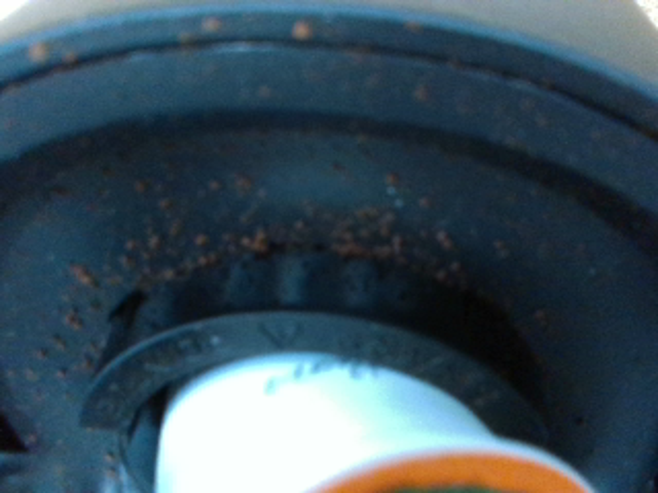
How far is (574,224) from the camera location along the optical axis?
0.202ft

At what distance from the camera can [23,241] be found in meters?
0.068

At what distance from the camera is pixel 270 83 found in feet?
0.149

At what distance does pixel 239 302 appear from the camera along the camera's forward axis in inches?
2.52

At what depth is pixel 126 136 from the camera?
53mm

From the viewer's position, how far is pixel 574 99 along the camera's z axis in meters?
0.044

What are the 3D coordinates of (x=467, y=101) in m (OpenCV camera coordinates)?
(0.009, -0.010, 0.045)

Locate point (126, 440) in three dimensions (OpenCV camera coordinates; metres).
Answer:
(-0.027, 0.025, 0.080)

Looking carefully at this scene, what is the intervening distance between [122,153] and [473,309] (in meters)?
0.039

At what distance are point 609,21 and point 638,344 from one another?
0.128 feet

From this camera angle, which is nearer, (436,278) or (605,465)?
(436,278)

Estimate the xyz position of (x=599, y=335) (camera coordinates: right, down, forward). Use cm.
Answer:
(2.9, 1.0, 7.2)

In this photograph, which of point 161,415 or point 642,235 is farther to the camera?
point 161,415

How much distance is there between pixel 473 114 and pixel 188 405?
45mm

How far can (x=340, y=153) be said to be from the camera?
2.30 inches

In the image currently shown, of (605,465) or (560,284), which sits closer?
(560,284)

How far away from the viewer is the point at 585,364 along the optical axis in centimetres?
7.5

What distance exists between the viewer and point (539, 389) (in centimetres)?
7.5

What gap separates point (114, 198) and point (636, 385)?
64mm
